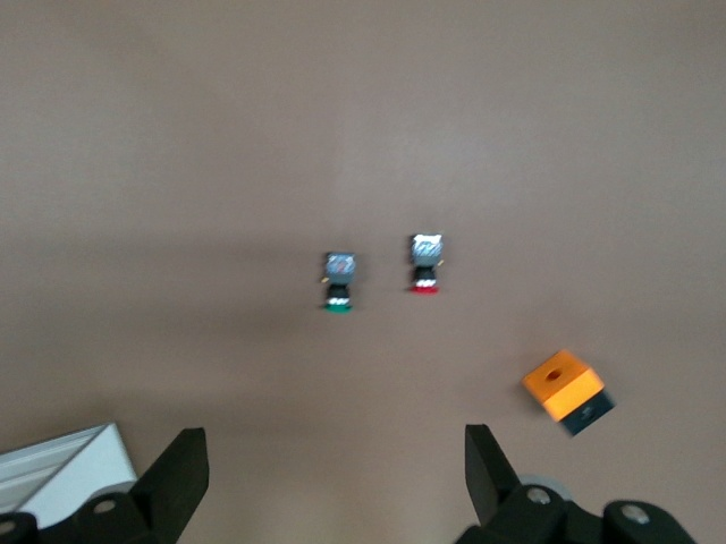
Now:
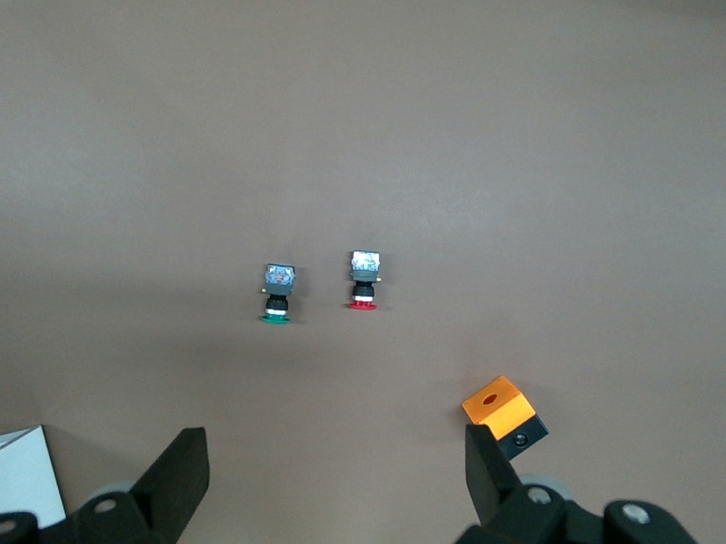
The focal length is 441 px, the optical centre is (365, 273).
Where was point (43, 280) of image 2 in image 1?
[101, 281]
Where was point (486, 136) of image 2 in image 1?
[545, 108]
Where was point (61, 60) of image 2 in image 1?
[98, 51]
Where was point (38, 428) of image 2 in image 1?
[112, 425]
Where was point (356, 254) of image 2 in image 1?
[417, 238]
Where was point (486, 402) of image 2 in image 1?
[549, 378]
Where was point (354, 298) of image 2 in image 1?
[416, 282]
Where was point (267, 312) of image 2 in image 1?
[328, 301]
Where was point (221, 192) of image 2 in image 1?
[275, 181]
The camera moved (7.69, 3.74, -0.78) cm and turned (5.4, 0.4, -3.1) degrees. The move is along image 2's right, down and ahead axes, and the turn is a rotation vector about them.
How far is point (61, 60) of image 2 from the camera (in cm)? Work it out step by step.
Same point in image 1: (98, 51)
Lens distortion: small
Corrected for the turn = (98, 51) rotated by (-5.4, -0.4, 3.1) degrees = (116, 87)
Shift in x = 116 - 61 = 55 px
Pixels from centre = 116 - 365 = -249 px
Depth = (focal length * move right - pixels from centre * move ahead) / shift = (441 * 7.69 - (-249) * (-0.78)) / 55 = (3391.29 - 194.22) / 55 = 3197.07 / 55 = 58.1 cm
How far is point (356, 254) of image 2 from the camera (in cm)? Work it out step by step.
Same point in image 1: (417, 238)
Lens distortion: small
Corrected for the turn = (417, 238) rotated by (-5.4, -0.4, 3.1) degrees = (414, 282)
Shift in x = 414 - 356 = 58 px
Pixels from centre = 414 - 365 = 49 px
Depth = (focal length * move right - pixels from centre * move ahead) / shift = (441 * 7.69 - 49 * (-0.78)) / 58 = (3391.29 - (-38.22)) / 58 = 3429.51 / 58 = 59.1 cm
